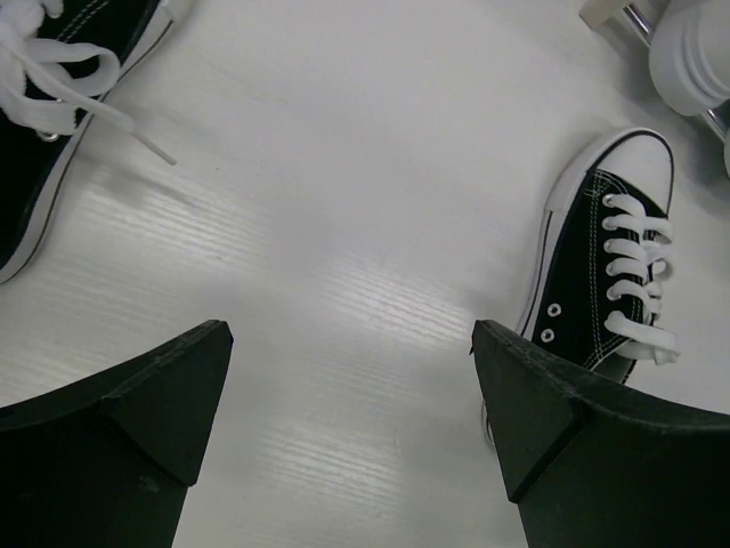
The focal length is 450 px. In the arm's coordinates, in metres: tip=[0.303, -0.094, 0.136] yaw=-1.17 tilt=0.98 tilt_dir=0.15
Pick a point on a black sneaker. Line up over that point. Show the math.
Black sneaker: at (594, 307)
Where the gripper would land: (287, 317)
Offset right in the image ≈ 0.184 m
Offset up in the image ≈ 0.004 m
Image right, in the arm's axes = (cos(yaw), sin(yaw)) = (cos(-1.17), sin(-1.17)) = (0.390, -0.921)
Image up, in the arm's axes = (-sin(yaw), cos(yaw)) = (0.921, 0.390)
Move = offset right × image right + offset up × image up = 0.184 × (0.390, -0.921) + 0.004 × (0.921, 0.390) = (0.075, -0.168) m
Goal = tip + move = (0.303, -0.094) + (0.075, -0.168) = (0.378, -0.262) m
Length of the move = √(0.075² + (-0.168)²) = 0.184 m
Already lined up (within 0.02 m)? 0.184 ≥ 0.02, so no
